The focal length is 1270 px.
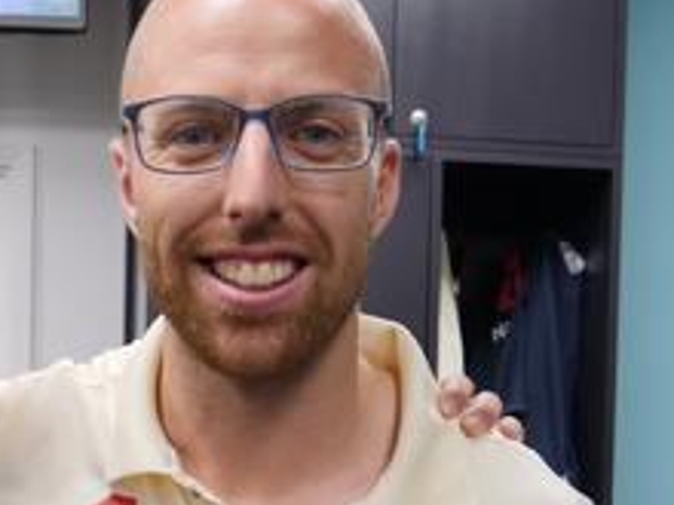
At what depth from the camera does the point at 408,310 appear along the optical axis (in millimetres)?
2794

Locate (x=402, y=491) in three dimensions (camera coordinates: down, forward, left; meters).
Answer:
(0.22, 1.18, -0.06)

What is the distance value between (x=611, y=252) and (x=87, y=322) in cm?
125

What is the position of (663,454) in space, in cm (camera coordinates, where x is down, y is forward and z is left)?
(58, 370, -93)

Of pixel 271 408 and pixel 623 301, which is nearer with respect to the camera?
pixel 271 408

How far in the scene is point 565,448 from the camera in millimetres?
2888

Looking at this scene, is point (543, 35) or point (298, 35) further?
point (543, 35)

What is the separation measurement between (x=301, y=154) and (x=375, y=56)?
128 millimetres

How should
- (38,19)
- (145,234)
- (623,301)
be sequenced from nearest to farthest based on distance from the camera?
1. (145,234)
2. (38,19)
3. (623,301)

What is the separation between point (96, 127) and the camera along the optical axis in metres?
3.13

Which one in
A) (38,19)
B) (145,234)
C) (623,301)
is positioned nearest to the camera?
(145,234)

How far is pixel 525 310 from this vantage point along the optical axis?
3034 mm

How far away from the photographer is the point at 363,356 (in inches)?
53.4

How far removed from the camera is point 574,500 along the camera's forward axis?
49.3 inches

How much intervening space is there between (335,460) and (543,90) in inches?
71.8

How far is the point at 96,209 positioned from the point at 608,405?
130 cm

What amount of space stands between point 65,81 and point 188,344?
2102 mm

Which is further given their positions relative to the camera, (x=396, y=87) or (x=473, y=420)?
(x=396, y=87)

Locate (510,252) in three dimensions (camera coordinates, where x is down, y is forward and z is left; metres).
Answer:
(0.00, 3.17, -0.42)

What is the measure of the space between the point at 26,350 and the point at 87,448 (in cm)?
193

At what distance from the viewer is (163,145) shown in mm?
1136

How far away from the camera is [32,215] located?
3.06 meters

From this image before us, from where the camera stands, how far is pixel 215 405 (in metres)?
1.18
